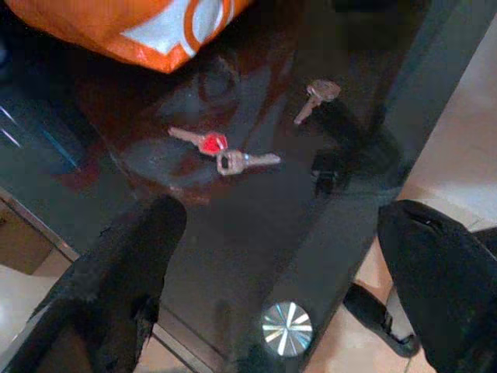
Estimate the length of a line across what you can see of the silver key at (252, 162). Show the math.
Actual size ≈ 4.7 cm
Endpoints: (217, 162), (279, 162)
Apparent size = 279 − 217 = 62 px
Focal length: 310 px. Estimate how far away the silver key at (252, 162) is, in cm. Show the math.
Distance from the camera = focal length × actual size ÷ apparent size = 310 × 4.7 ÷ 62 = 23.5 cm
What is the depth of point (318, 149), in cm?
24.0
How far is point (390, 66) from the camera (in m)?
0.278
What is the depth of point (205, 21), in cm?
27.1
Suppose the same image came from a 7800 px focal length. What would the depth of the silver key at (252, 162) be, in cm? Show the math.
Distance from the camera = focal length × actual size ÷ apparent size = 7800 × 4.7 ÷ 62 = 591.3 cm
